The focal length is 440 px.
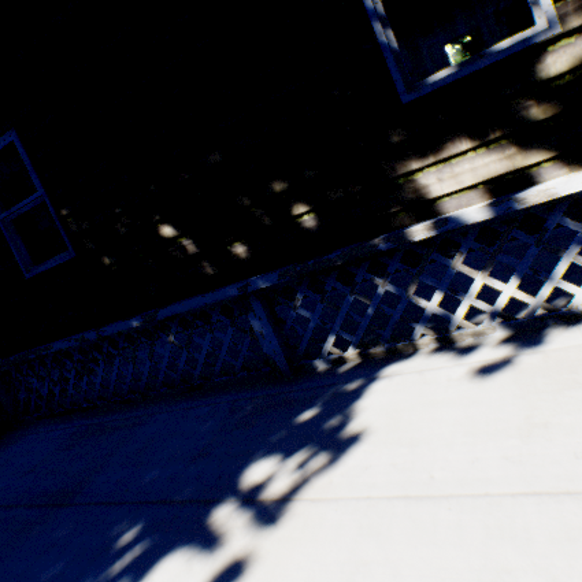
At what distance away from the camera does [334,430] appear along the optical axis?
333 centimetres

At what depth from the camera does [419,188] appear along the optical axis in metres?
3.31

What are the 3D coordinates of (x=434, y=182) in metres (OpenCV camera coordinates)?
(1.08, -0.83, 3.25)

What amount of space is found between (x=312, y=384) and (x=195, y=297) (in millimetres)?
1438

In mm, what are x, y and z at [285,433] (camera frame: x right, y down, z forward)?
(-46, 1073, 3569)

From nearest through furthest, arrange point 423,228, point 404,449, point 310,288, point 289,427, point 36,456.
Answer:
point 404,449 < point 423,228 < point 289,427 < point 310,288 < point 36,456

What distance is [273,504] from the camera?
2.88 metres

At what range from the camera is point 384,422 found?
3.17 meters

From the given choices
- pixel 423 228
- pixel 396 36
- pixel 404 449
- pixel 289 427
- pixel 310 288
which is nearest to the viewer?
pixel 404 449

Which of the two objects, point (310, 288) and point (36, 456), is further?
point (36, 456)

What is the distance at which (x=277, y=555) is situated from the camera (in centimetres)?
251

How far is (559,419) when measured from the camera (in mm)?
2540

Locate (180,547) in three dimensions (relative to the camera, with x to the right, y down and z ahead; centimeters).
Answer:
(-68, 153, 288)

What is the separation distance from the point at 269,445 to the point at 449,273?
6.40 feet

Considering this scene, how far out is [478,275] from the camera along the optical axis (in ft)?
11.4

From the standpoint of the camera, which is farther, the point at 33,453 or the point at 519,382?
the point at 33,453

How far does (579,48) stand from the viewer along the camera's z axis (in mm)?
2607

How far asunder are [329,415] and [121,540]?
1655mm

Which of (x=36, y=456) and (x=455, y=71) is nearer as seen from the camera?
(x=455, y=71)

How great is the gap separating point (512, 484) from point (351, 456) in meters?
0.98

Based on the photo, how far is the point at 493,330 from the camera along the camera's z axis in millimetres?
3603

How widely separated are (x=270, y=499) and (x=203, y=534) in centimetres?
45

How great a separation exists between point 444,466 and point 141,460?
108 inches
